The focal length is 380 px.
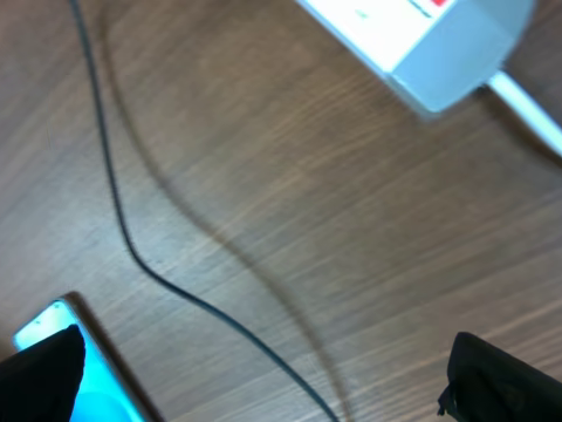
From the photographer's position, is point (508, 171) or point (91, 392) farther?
point (91, 392)

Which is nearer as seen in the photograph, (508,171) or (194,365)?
(508,171)

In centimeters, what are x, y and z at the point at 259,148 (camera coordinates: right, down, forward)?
(-1.3, -3.6, 21.9)

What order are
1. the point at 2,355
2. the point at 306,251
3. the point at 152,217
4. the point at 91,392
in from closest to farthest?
the point at 306,251 < the point at 152,217 < the point at 91,392 < the point at 2,355

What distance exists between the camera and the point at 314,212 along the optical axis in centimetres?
21.7

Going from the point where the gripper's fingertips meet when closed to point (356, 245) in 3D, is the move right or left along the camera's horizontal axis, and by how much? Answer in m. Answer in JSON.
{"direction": "right", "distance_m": 0.046}

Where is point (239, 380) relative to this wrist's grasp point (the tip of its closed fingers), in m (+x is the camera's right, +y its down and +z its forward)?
(-0.023, 0.075, 0.151)

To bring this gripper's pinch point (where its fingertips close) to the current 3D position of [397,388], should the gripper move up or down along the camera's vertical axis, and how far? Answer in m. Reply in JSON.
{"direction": "down", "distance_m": 0.068}

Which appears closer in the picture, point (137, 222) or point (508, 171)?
point (508, 171)

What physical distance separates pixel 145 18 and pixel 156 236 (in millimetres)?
134

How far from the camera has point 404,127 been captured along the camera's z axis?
0.650ft

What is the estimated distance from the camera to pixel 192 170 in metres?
0.23

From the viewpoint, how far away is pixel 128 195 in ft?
0.81

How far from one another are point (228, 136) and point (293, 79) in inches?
1.93

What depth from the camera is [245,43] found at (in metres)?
0.21

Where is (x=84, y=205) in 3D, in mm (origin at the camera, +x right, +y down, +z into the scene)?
(-135, -4, 255)

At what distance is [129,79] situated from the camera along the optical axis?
23.3 cm

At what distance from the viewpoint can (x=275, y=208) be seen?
222 millimetres

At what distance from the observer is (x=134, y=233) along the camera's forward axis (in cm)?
24.8

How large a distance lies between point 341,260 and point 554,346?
0.11 m

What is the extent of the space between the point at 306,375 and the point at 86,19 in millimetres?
262

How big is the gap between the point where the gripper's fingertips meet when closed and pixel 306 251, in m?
0.13

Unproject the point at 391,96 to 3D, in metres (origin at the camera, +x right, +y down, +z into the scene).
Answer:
(0.057, -0.059, 0.198)

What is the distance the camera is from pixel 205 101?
0.22 meters

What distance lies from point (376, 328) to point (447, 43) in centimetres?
15.0

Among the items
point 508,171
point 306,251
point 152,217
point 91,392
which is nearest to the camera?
point 508,171

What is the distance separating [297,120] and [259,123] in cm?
2.2
